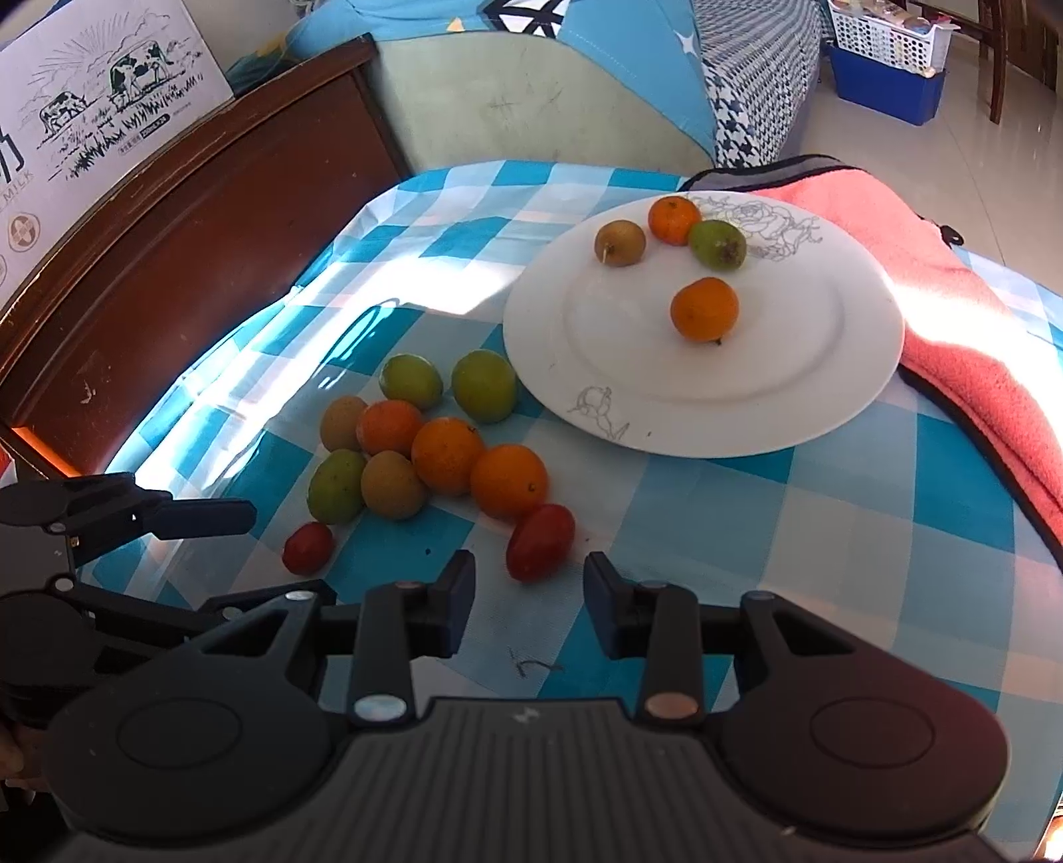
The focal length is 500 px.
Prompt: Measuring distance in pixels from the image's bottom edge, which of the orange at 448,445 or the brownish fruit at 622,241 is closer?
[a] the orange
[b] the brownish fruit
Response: [a]

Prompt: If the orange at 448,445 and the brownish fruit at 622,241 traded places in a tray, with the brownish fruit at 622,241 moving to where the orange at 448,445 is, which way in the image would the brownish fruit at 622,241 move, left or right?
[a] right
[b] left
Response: [b]

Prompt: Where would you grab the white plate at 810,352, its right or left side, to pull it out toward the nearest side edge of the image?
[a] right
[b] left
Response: [a]

